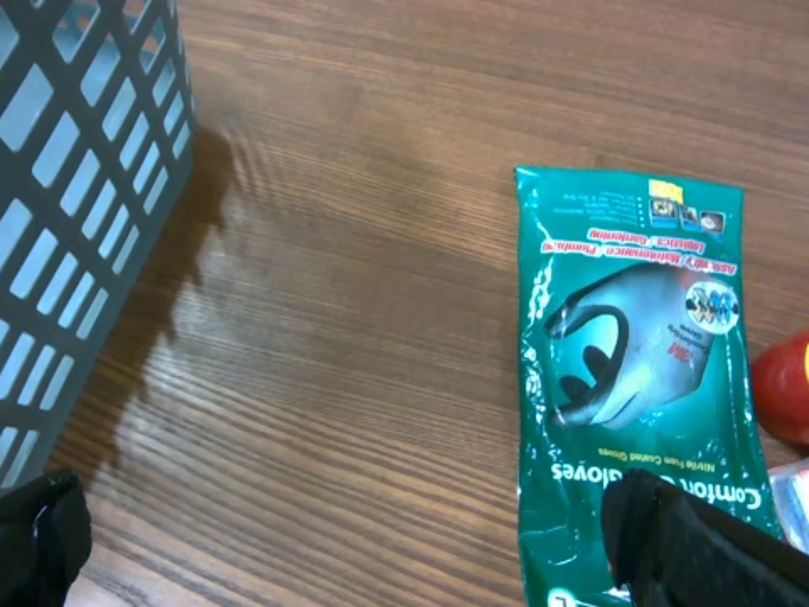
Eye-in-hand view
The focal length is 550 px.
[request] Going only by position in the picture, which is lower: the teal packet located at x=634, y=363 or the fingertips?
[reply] the fingertips
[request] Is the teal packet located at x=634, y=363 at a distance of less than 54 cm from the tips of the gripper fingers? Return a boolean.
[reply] true
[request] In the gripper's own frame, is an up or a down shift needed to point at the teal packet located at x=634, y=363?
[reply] down
